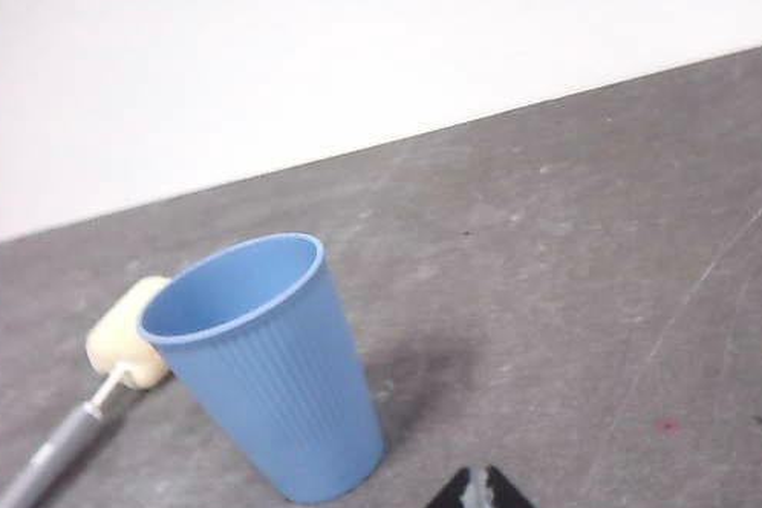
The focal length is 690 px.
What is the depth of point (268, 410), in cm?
28.5
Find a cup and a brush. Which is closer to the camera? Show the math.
Cup: pixel (268, 363), depth ~ 27.1 cm
Brush: pixel (84, 407), depth ~ 42.2 cm
Depths: 27.1 < 42.2
Closer to the camera: cup
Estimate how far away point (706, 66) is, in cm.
65.5
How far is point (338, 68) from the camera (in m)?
0.740
